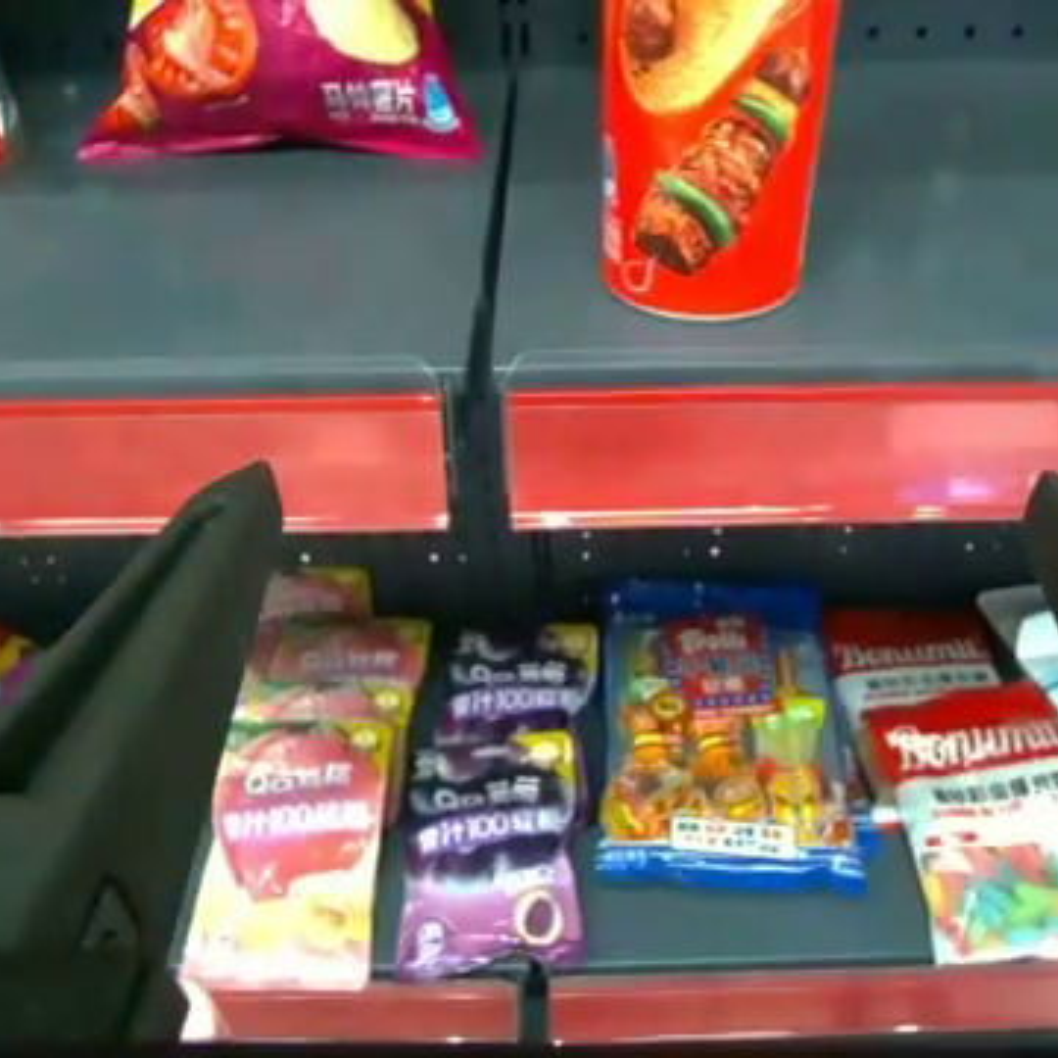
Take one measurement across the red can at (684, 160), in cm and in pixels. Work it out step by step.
Real size ≈ 5.8 cm
Edges: (609, 160), (815, 160)
Size in the image = 815 − 609 = 206 px
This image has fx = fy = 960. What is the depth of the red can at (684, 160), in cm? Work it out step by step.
Depth = focal length × real size ÷ size in the image = 960 × 5.8 ÷ 206 = 27.0 cm
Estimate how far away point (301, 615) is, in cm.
74.4
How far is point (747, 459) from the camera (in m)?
0.27
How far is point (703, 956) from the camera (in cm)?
55.7
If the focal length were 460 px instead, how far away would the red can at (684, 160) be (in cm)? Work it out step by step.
Depth = focal length × real size ÷ size in the image = 460 × 5.8 ÷ 206 = 13.0 cm
